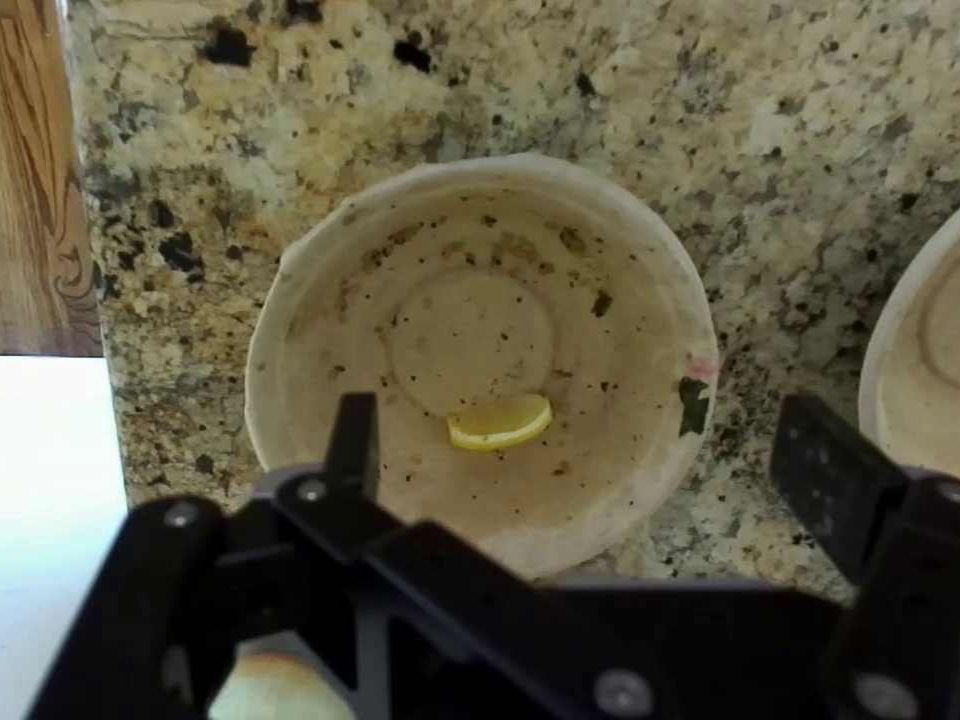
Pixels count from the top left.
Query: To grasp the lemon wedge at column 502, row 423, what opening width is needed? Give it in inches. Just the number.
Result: 1.0
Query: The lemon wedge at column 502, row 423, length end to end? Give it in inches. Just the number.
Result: 2.1
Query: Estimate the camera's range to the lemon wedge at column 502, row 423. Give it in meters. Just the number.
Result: 0.372
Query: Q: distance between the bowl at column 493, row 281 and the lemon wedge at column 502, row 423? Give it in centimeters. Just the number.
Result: 7.2
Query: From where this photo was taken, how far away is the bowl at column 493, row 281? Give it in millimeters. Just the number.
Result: 359
